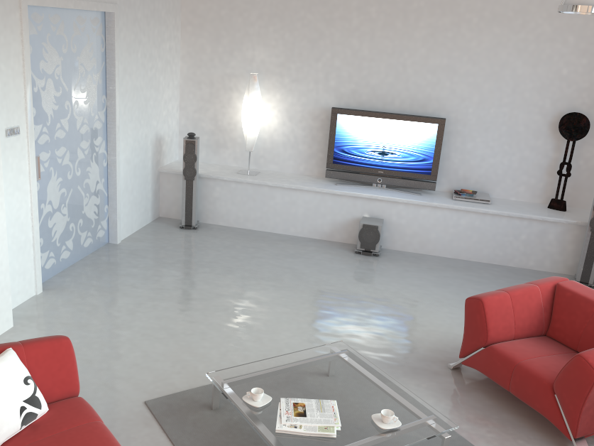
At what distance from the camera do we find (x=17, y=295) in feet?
17.6

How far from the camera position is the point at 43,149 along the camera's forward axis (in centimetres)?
562

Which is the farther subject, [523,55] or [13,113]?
[523,55]

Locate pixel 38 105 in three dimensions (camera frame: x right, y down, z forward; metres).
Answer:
(-2.26, -1.03, 5.46)

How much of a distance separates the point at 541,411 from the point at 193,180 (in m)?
4.81

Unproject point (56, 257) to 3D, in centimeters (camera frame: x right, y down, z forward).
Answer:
(-233, 33, 605)

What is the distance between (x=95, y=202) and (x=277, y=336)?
2.71 metres

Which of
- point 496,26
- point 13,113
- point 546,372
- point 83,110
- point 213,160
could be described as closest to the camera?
point 546,372

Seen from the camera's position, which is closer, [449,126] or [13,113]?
[13,113]

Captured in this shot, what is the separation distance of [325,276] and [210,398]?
2.58 m

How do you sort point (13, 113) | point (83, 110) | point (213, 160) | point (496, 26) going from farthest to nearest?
point (213, 160) → point (496, 26) → point (83, 110) → point (13, 113)

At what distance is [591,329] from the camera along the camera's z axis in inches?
178

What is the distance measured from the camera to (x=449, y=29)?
290 inches

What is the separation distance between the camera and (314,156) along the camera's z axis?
320 inches

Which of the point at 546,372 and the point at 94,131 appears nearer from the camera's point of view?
the point at 546,372

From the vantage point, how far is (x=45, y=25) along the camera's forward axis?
17.7ft

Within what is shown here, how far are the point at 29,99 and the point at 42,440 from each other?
10.1 feet

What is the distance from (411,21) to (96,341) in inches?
200

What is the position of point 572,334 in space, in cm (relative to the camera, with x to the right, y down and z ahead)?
(201, 81, 463)

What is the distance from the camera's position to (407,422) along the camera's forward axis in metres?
3.70

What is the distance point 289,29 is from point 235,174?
1.89 meters

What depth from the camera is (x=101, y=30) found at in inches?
249

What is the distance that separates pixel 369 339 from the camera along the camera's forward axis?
5.32 metres
